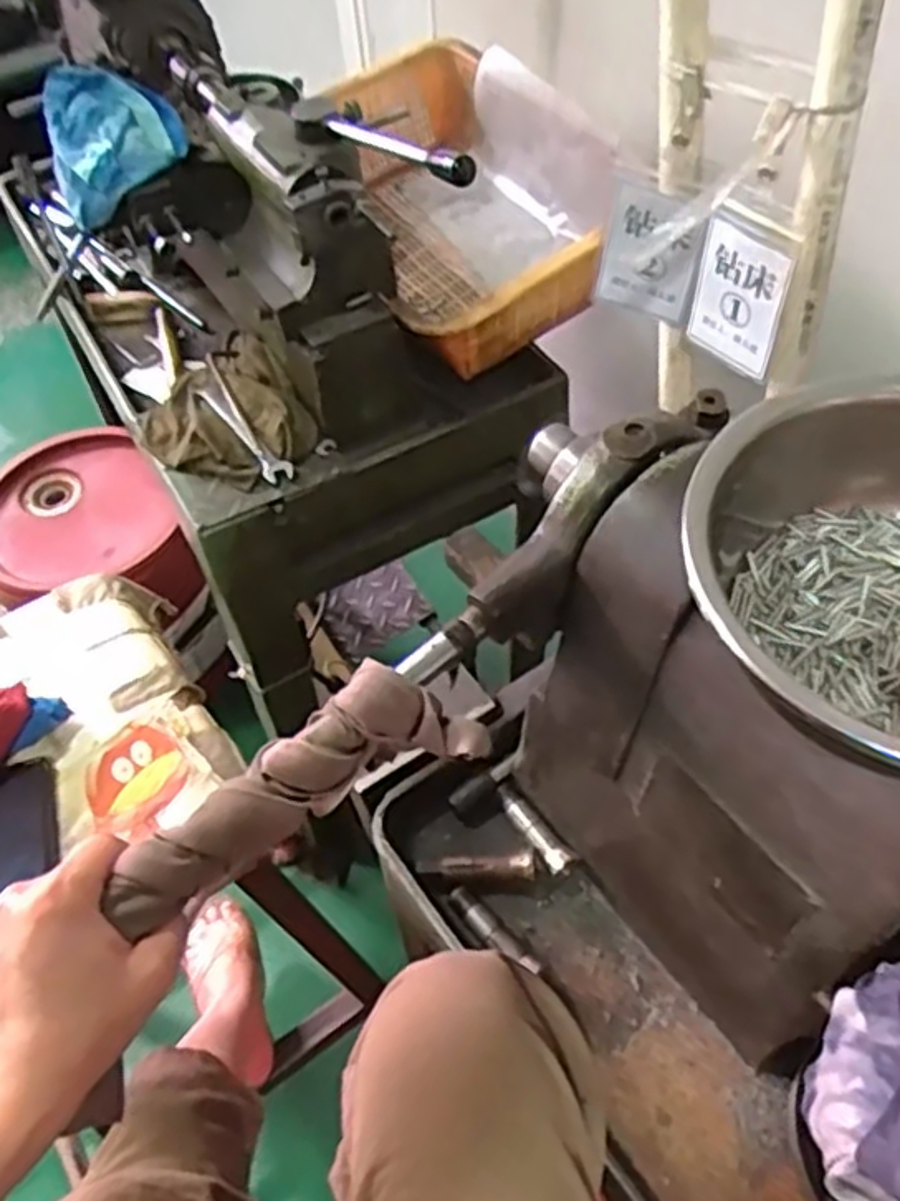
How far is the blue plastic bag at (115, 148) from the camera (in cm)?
80.3
